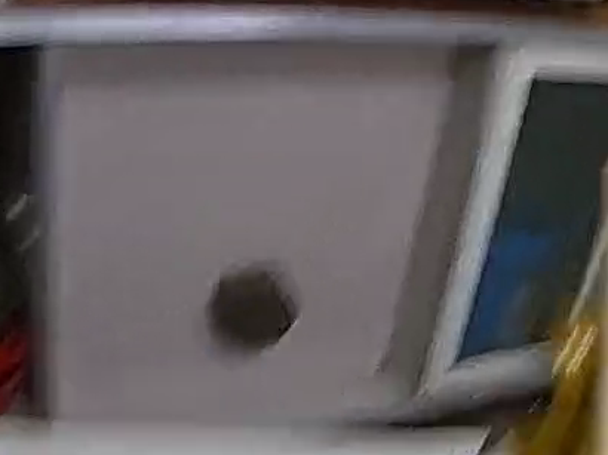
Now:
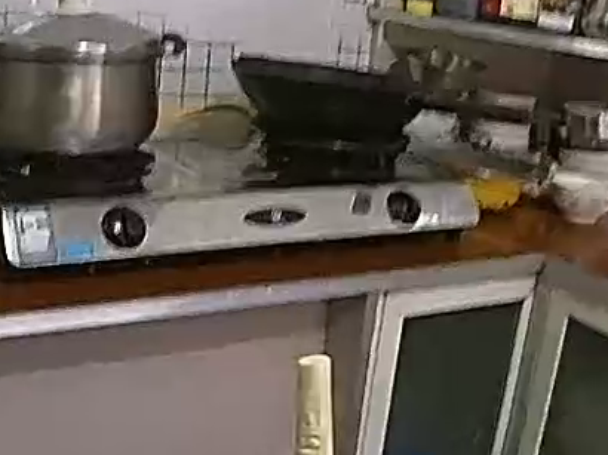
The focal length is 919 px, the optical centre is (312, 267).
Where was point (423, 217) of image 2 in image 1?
out of view
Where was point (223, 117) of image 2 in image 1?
out of view
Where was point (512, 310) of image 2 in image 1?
out of view
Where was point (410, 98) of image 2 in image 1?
out of view
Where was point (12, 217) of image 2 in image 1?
out of view
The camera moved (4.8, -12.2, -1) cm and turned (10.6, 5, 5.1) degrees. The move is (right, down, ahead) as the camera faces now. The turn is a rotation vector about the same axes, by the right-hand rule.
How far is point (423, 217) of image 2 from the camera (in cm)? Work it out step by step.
In image 1: out of view, so can't triangulate
Estimated depth ≈ 132.3 cm
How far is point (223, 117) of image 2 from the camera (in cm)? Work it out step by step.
In image 1: out of view, so can't triangulate
Estimated depth ≈ 156.1 cm
